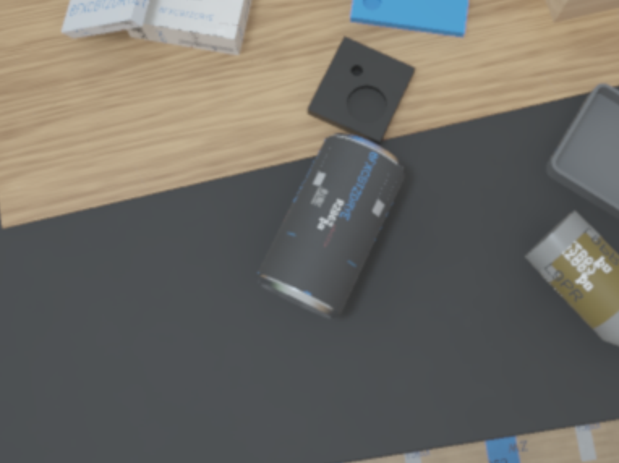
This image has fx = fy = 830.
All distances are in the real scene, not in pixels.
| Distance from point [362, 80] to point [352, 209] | 13 cm |
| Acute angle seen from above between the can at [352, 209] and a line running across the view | 64 deg |
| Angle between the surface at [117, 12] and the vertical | 54 deg |
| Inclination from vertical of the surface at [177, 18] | 90 deg |
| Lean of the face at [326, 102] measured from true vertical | 90 deg |
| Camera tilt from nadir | 10 deg |
